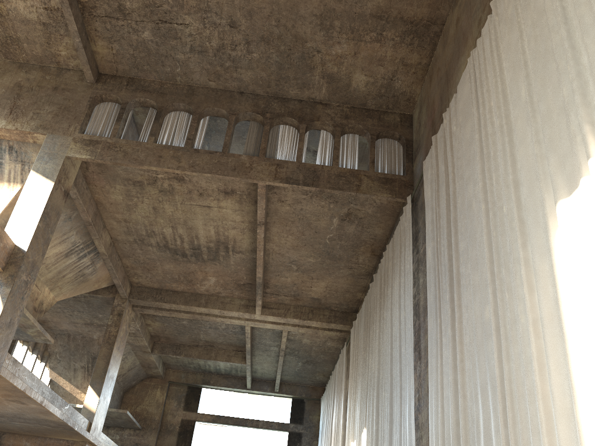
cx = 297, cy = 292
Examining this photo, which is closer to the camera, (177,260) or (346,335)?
(177,260)

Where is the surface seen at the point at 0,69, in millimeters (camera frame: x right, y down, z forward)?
(-7331, -5491, 12621)

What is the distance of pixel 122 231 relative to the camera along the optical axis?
49.8 ft

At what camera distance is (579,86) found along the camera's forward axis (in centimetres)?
476

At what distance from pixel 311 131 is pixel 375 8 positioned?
6.14 meters

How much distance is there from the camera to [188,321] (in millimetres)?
20612

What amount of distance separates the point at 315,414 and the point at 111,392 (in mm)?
11732

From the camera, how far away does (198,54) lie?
12107mm

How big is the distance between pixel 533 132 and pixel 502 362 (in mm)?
2555

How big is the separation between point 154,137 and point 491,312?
9.10 m

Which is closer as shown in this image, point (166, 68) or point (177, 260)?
point (166, 68)

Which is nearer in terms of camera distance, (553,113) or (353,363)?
(553,113)

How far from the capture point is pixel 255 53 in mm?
11918

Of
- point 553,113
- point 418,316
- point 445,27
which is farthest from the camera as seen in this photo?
point 445,27

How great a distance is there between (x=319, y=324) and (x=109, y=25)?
1113 cm

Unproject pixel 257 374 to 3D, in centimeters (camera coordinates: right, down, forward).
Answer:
(-204, 418, 2574)

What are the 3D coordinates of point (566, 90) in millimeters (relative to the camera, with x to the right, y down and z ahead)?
(2662, -1999, 5058)

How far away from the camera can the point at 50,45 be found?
40.3 ft

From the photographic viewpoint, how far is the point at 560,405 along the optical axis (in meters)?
4.45

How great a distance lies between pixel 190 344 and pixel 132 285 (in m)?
5.43

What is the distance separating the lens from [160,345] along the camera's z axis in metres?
23.0

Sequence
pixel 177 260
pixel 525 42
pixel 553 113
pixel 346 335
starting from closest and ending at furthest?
pixel 553 113
pixel 525 42
pixel 177 260
pixel 346 335

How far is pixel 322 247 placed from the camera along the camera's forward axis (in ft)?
48.8
